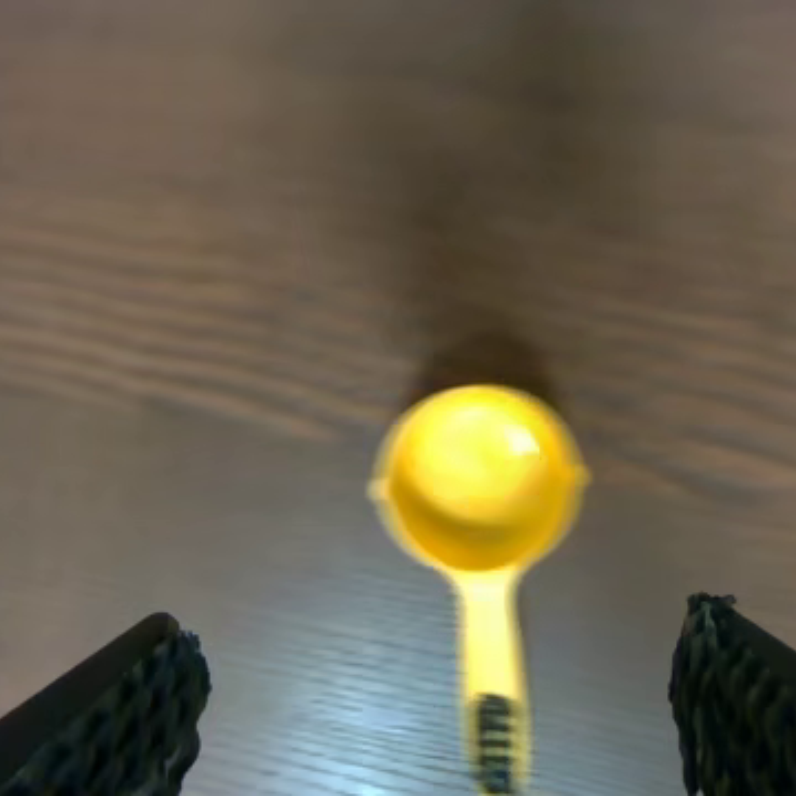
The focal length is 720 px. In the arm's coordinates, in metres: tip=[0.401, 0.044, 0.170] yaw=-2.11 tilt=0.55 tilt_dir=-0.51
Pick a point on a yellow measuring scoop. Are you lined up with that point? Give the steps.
Yellow measuring scoop: at (480, 474)
Spot straight below the gripper: (443, 537)
Offset right in the image: about 0.013 m
Offset up in the image: about 0.022 m
Image right, in the arm's axes = (cos(yaw), sin(yaw)) = (cos(-2.11), sin(-2.11)) = (-0.513, -0.858)
Image up, in the arm's axes = (-sin(yaw), cos(yaw)) = (0.858, -0.513)
Move = offset right * image right + offset up * image up = 0.013 * (-0.513, -0.858) + 0.022 * (0.858, -0.513) = (0.012, -0.022) m
Goal = tip + move = (0.401, 0.044) + (0.012, -0.022) = (0.413, 0.022) m
Distance to move = sqrt(0.012^2 + (-0.022)^2) = 0.025 m
Lined up (within 0.02 m)? 0.025 >= 0.02, so no
